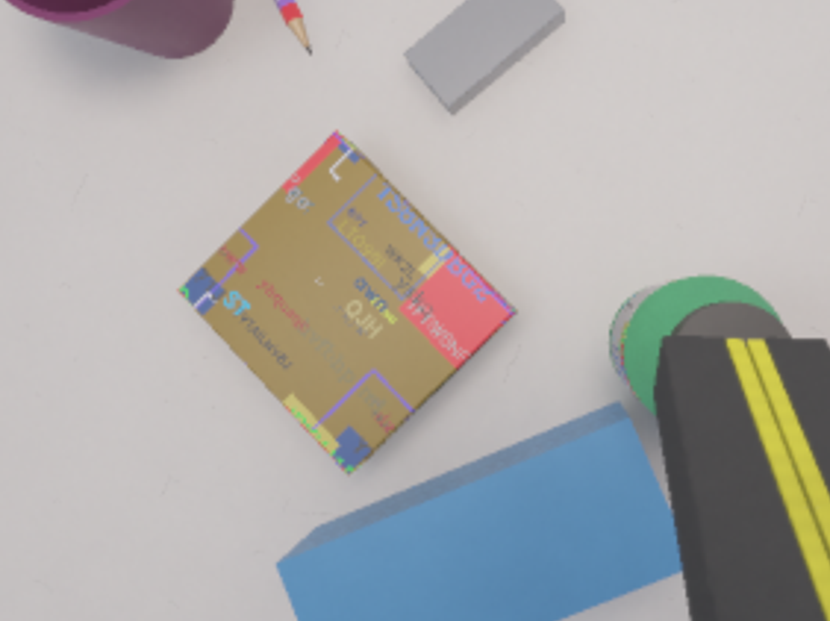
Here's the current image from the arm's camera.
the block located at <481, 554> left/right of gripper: Left
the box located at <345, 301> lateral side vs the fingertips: Left
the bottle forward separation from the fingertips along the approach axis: 116 mm
